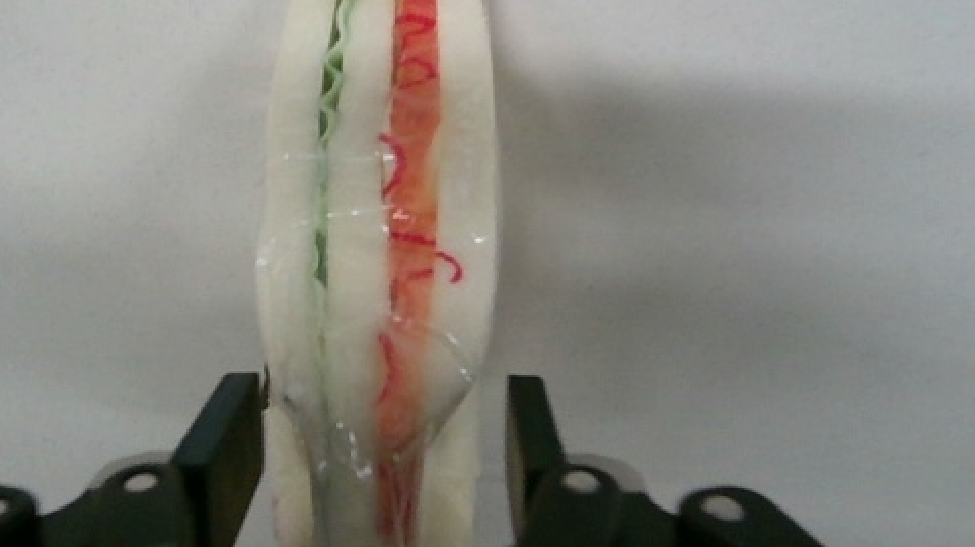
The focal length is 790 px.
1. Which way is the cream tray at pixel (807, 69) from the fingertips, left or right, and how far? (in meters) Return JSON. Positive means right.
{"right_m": 0.107}
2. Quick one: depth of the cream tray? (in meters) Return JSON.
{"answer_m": 0.205}
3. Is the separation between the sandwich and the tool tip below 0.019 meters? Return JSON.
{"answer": false}
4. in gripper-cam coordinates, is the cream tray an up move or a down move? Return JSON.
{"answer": "up"}
